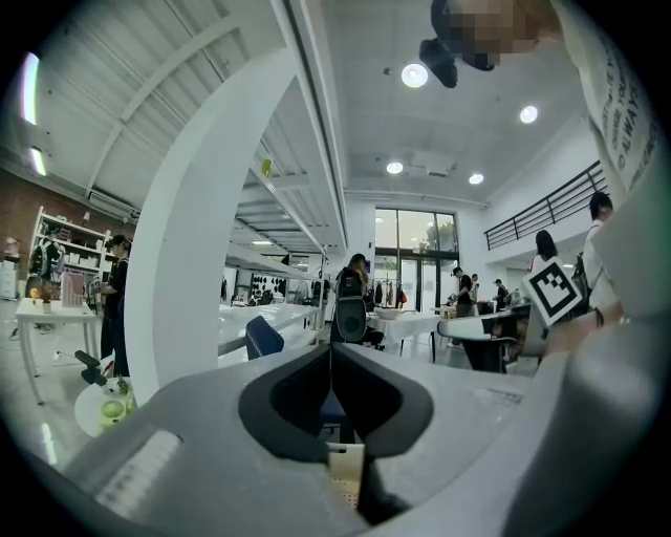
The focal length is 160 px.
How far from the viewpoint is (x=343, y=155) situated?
13.855ft

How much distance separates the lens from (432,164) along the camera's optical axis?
13.755 ft

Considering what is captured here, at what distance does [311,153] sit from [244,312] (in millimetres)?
1681

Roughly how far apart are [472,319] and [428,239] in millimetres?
6310

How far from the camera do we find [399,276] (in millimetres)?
5217

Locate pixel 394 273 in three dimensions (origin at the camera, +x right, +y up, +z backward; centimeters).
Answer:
(217.0, -25.4, -523.1)

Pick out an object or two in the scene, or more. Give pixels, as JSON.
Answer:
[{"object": "basket", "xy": [346, 467]}]

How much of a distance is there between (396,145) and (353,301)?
17.073 feet

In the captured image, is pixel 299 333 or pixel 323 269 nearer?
pixel 299 333

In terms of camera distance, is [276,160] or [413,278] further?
[413,278]

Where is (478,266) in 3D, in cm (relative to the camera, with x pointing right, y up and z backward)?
(561.5, -4.1, -477.2)

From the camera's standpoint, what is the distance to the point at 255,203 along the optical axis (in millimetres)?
1025

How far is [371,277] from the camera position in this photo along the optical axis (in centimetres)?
520.7

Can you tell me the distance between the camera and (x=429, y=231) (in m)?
5.391

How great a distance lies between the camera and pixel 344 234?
4.319 m

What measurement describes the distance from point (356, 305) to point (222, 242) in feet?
4.755

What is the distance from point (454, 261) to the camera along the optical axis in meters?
5.103
